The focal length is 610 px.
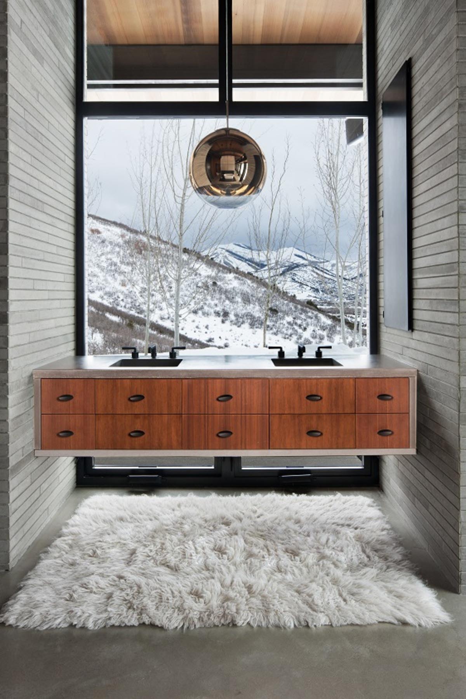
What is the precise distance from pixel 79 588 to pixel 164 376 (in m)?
1.18

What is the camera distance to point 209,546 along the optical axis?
3168mm

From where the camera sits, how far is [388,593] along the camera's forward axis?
2709 mm

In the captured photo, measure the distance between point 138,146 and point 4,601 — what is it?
3097mm

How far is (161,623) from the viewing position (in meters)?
2.51

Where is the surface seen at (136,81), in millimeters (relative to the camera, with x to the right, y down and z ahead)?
(-685, -1902, 4328)

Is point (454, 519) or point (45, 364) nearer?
point (454, 519)

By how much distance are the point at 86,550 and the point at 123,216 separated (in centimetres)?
237

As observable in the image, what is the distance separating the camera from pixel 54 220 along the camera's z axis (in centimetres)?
385

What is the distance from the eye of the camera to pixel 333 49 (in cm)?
434

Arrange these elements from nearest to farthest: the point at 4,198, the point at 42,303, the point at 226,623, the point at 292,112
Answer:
the point at 226,623 < the point at 4,198 < the point at 42,303 < the point at 292,112

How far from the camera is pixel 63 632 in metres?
2.48

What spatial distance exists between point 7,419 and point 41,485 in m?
0.68

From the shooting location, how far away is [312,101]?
4.35 m

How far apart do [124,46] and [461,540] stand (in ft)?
12.6

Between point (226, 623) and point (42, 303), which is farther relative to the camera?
point (42, 303)

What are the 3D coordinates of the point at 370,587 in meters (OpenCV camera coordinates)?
(0.61, 1.07, 2.73)

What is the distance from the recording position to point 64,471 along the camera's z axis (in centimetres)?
407

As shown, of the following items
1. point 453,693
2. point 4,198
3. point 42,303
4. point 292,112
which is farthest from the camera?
point 292,112

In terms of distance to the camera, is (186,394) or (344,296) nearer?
(186,394)

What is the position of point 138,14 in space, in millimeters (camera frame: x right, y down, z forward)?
(-667, -2356, 4281)

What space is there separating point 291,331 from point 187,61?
6.75 feet

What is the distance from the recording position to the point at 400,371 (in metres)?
3.36
